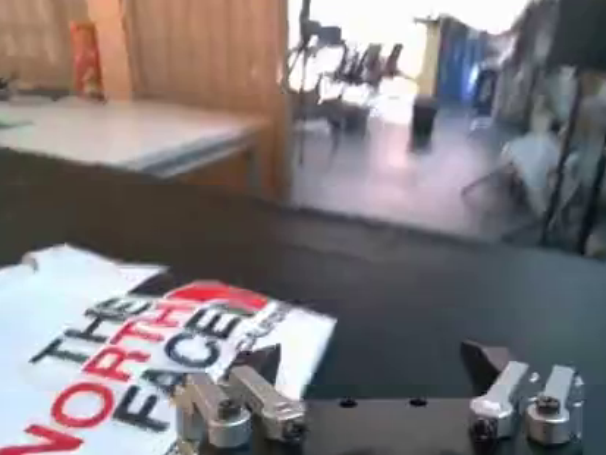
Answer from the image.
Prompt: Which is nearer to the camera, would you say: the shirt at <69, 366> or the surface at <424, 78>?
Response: The shirt at <69, 366>.

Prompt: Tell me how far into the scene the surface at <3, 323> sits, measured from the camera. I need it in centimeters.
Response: Depth: 36.7 centimeters.

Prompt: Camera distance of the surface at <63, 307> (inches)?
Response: Close to 15.1 inches.

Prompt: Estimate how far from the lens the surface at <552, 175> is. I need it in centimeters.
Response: Approximately 308.1 centimeters.

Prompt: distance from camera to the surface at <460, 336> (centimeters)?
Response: Its depth is about 38.7 centimeters.

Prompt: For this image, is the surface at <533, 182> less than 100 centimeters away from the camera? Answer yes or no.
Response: no

